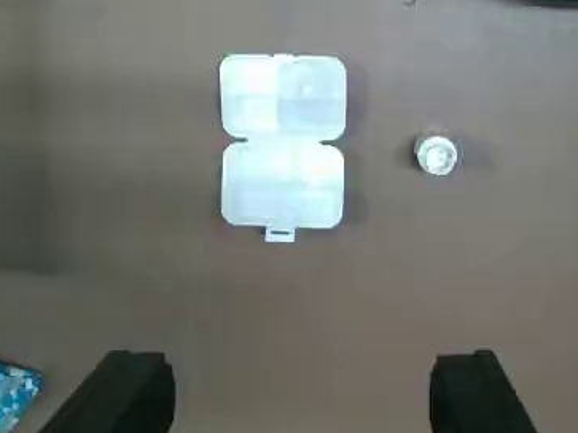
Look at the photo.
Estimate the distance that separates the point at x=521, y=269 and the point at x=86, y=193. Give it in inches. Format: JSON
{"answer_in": 17}

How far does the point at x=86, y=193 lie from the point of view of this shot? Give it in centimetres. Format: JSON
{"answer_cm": 60}

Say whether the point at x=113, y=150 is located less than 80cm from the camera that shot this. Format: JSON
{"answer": true}

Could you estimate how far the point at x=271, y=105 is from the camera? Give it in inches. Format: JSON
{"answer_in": 21}

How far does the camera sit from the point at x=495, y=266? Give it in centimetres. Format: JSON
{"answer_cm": 58}

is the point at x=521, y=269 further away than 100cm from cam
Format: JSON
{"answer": false}

